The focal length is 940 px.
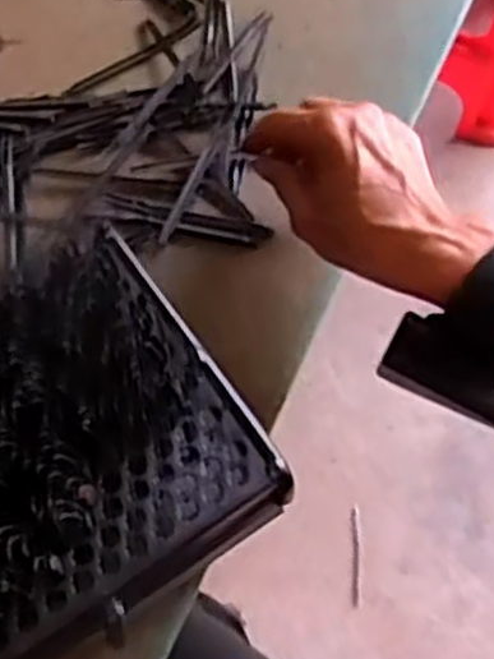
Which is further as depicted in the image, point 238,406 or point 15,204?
point 15,204

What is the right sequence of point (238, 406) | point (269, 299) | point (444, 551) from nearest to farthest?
1. point (238, 406)
2. point (269, 299)
3. point (444, 551)

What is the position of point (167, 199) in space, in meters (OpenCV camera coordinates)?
(-0.043, -0.072, 0.520)

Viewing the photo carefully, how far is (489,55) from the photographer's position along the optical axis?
112.5 centimetres

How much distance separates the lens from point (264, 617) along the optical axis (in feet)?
3.286

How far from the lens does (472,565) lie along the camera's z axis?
102.0 cm

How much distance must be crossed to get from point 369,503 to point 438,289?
2.115 ft

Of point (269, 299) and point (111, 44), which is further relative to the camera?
point (111, 44)

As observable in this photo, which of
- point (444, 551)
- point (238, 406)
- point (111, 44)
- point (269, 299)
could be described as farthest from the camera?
point (444, 551)

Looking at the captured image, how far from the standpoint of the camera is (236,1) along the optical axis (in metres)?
0.578

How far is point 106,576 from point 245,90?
12.06 inches

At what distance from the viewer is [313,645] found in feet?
3.248

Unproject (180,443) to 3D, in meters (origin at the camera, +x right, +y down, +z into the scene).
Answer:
(-0.026, 0.046, 0.379)

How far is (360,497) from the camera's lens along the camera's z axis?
1034 mm

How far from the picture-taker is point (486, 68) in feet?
3.730

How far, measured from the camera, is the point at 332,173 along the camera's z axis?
43.1cm

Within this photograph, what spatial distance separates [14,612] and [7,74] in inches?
12.98

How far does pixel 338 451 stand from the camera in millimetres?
1051

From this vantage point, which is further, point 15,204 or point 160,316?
point 15,204

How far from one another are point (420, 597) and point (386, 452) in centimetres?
15.7

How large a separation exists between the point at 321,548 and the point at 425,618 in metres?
0.131

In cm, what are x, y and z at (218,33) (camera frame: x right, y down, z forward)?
(-1.7, -17.9, 56.6)

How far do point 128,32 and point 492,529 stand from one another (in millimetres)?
718
